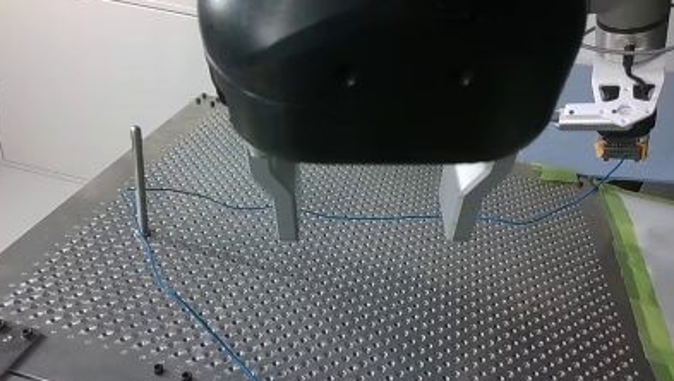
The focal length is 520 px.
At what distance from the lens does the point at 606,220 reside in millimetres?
900

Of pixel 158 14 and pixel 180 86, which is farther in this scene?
pixel 180 86

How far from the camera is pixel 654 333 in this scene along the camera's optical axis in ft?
2.196

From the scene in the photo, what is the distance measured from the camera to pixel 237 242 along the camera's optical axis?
707mm

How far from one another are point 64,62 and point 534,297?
1597mm

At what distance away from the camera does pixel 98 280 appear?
0.610 meters

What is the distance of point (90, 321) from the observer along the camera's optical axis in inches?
21.96

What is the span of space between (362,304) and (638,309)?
1.256 feet

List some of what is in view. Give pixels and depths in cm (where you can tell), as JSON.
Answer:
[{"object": "desk", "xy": [395, 316], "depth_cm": 62.8}, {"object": "blue cable", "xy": [369, 217]}]

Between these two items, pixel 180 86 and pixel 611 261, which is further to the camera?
pixel 180 86

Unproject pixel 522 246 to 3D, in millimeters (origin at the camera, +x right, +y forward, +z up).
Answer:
(282, 795, -85)

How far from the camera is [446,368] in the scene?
22.56 inches

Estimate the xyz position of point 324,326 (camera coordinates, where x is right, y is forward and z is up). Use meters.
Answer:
(-0.014, 0.599, -0.158)

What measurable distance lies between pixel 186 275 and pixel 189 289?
2.6cm

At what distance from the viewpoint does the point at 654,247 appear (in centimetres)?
84.9

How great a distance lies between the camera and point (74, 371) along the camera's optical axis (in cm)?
50.3

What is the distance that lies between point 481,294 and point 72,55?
1.515 metres

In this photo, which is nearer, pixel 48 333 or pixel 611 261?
pixel 48 333
